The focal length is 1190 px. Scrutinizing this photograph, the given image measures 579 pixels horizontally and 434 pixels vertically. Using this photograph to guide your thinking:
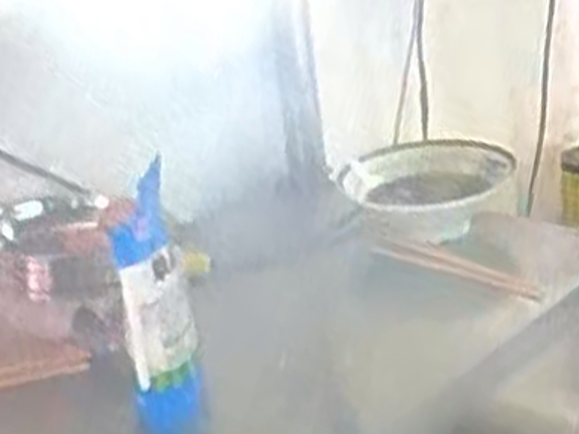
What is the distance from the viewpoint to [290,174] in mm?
1405

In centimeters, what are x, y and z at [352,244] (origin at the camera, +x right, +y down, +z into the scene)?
(7.2, 3.2, 136.2)

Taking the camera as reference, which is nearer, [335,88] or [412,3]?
[412,3]

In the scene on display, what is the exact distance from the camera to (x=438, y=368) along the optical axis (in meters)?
1.324

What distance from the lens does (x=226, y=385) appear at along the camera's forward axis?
4.919ft

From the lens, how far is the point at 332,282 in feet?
4.596

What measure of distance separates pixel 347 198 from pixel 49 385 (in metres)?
0.400

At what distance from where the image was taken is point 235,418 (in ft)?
4.905

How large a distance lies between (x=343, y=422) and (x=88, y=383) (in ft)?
1.440

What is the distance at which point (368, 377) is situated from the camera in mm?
1401

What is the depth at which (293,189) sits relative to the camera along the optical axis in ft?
4.611

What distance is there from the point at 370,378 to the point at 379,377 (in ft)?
0.055

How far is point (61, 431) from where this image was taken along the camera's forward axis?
109.1cm

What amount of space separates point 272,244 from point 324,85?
0.908 feet

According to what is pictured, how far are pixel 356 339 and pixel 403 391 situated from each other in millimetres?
81

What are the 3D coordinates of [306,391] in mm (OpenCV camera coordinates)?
(22, 210, 1455)

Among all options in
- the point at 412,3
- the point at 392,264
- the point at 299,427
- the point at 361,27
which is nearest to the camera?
the point at 412,3

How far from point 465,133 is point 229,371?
1.790 ft

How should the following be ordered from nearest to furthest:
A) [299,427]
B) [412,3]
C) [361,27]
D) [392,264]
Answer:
[412,3] → [361,27] → [392,264] → [299,427]

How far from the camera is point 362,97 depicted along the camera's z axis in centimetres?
120.4

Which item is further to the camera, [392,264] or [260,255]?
[260,255]

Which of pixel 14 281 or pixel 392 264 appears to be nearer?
pixel 14 281

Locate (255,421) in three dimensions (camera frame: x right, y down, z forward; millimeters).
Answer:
(-39, 249, 1486)
